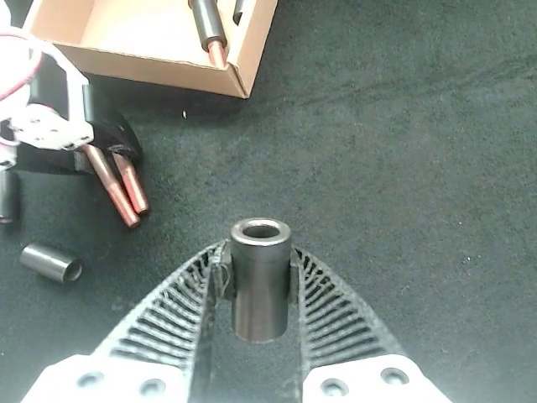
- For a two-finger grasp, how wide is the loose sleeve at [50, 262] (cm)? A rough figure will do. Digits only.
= 2
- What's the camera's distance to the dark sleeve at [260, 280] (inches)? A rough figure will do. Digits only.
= 5
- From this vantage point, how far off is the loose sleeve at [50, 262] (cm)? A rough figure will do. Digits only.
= 25
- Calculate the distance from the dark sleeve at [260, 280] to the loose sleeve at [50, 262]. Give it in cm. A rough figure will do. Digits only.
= 18
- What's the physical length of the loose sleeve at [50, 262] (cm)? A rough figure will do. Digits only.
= 4
